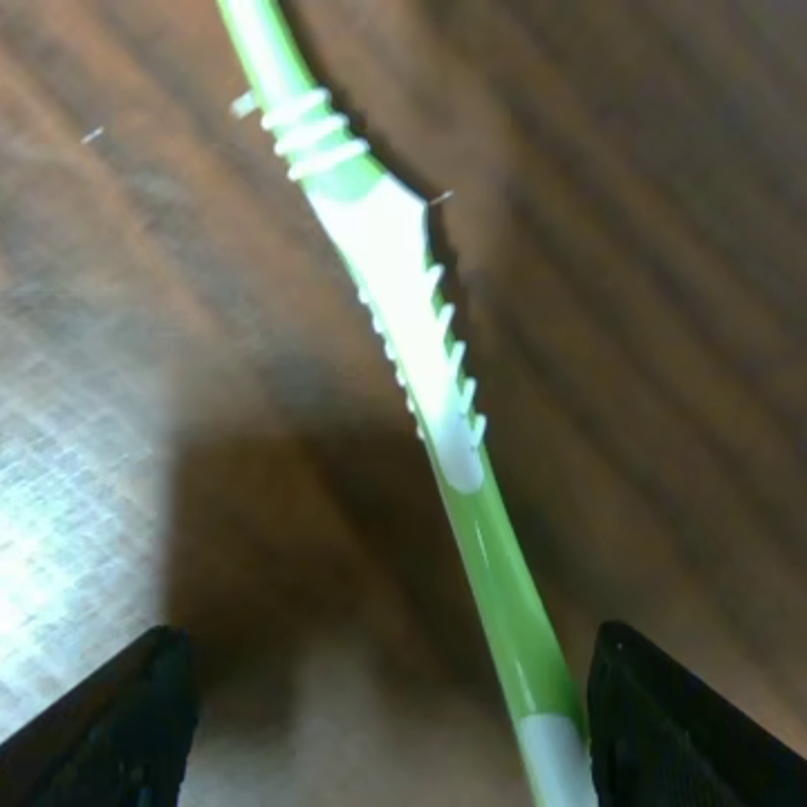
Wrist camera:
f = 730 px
Along the gripper's axis, how far is the lime-green toothbrush ahead of the jaws? No need to be exact.
2 cm.

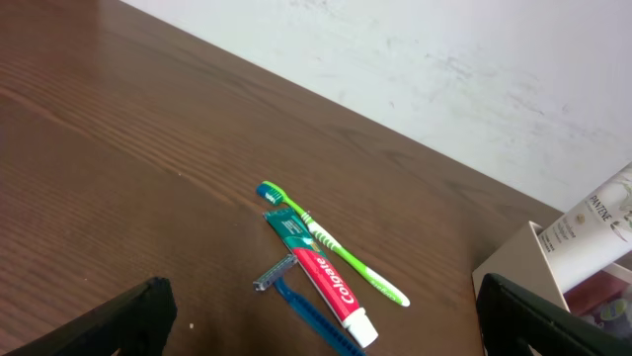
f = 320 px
Along the gripper's axis, how far is the toothbrush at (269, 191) ahead of the jaws? No need to be exact.
22 cm.

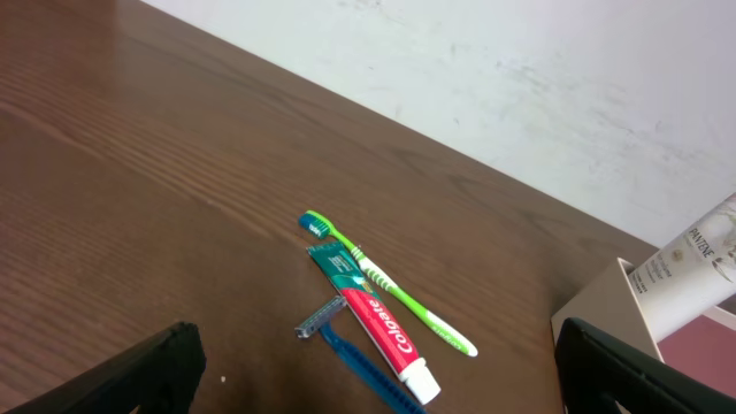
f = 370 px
Along the gripper's axis, how far is the toothbrush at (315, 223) ahead of the jaws? No need to be exact.
22 cm.

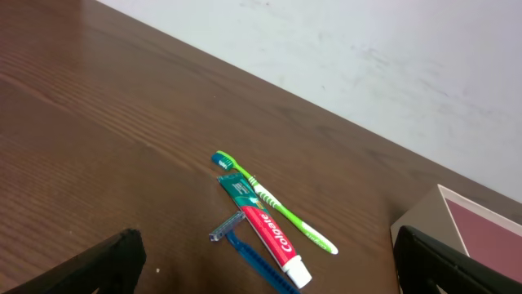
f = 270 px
Along the gripper's axis, how far is the toothbrush at (222, 158) ahead of the jaws? No need to be exact.
22 cm.

